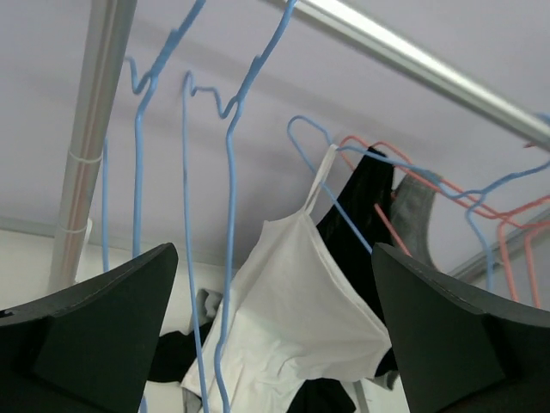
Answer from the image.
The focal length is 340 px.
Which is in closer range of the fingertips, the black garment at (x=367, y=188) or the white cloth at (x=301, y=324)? black garment
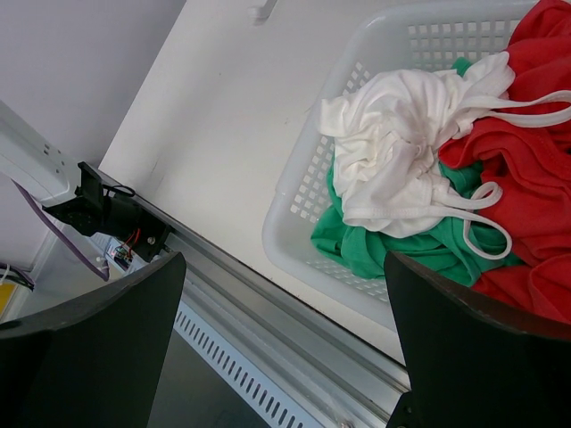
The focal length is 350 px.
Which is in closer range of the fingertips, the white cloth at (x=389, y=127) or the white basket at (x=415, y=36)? white cloth
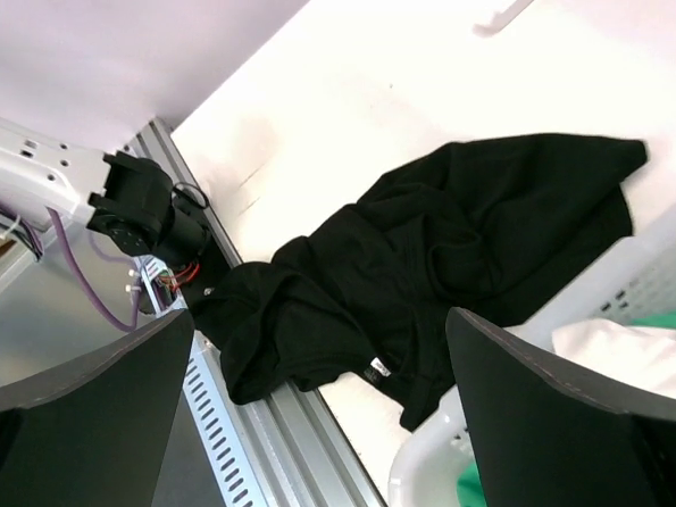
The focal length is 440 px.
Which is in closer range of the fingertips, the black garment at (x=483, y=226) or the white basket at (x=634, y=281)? white basket
